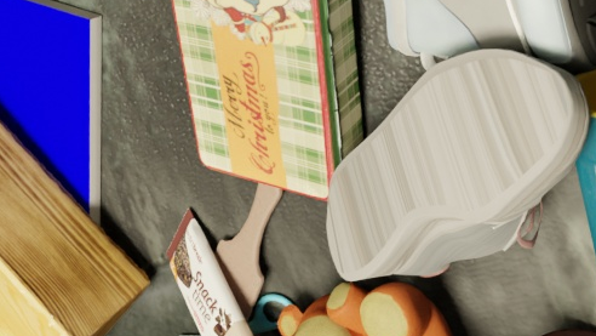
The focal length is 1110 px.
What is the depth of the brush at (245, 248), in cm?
81.9
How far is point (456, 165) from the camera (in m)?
0.589
